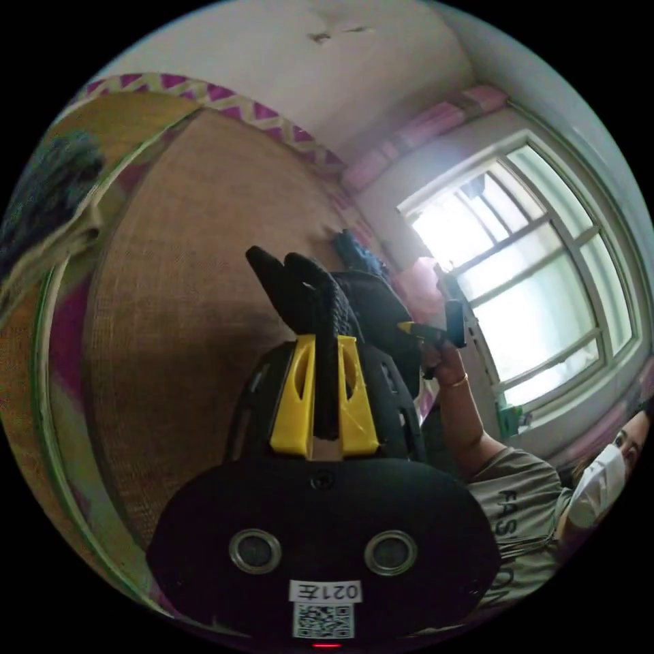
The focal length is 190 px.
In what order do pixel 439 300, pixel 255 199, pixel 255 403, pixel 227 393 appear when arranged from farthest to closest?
1. pixel 439 300
2. pixel 255 199
3. pixel 227 393
4. pixel 255 403

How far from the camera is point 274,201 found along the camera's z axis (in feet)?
1.709

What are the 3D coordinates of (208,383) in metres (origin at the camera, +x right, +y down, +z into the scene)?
(-0.145, 0.060, 0.202)

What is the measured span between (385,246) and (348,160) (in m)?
1.040

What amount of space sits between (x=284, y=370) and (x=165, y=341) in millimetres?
192

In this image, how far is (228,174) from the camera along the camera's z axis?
403 millimetres

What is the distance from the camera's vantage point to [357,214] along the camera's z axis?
141.9 cm

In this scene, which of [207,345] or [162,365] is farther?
[207,345]

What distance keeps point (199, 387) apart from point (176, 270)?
170 millimetres

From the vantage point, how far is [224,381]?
0.217 meters

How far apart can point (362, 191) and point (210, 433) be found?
2.038 meters

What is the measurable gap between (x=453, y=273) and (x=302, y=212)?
4.488 feet

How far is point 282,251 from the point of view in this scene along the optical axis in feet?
1.409

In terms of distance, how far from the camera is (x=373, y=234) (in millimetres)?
1456

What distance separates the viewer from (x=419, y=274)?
105.7cm

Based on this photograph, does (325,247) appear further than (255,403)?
Yes

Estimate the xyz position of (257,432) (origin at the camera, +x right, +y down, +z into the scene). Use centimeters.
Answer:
(-2.7, 3.7, 6.5)

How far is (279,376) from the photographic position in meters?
0.088

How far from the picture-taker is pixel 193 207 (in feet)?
0.895

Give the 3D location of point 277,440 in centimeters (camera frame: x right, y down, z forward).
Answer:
(-1.9, 3.9, 6.2)

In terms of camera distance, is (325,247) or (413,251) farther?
(413,251)

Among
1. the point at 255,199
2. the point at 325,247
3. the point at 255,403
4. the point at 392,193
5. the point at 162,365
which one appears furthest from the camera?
the point at 392,193

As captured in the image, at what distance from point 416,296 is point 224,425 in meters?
1.159
